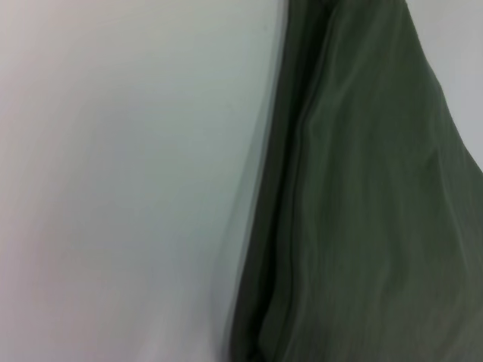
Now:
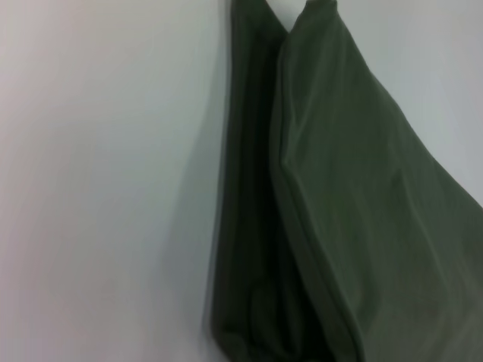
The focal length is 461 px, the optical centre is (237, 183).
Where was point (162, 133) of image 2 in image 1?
[217, 77]
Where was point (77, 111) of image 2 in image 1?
[141, 41]
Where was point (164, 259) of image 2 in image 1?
[208, 202]
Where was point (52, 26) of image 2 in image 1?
out of view
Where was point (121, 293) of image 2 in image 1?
[167, 226]
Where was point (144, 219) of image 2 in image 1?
[194, 159]
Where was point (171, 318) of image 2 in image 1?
[210, 259]
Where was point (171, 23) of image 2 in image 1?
out of view
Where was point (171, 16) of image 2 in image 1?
out of view
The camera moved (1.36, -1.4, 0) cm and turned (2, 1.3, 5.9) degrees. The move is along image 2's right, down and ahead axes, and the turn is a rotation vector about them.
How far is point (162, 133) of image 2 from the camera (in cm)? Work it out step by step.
Match in image 1: (217, 77)
Lens distortion: small
Corrected for the turn = (217, 77) rotated by (-2, -1.3, -5.9) degrees = (197, 97)
Disparity in y = 97 - 133 = -36 px
Pixels from centre = 97 - 183 = -86 px
Depth = (focal length * move down - pixels from centre * move ahead) / disparity = (461 * (-1.4) - (-86) * 0) / (-36) = (-645.4 - 0) / (-36) = -645.4 / (-36) = 17.9 cm
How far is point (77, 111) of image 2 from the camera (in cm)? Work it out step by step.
Match in image 1: (141, 41)
Lens distortion: small
Corrected for the turn = (141, 41) rotated by (-2, -1.3, -5.9) degrees = (118, 69)
Disparity in y = 69 - 111 = -42 px
Pixels from centre = 69 - 183 = -114 px
Depth = (focal length * move down - pixels from centre * move ahead) / disparity = (461 * (-1.4) - (-114) * 0) / (-42) = (-645.4 - 0) / (-42) = -645.4 / (-42) = 15.4 cm
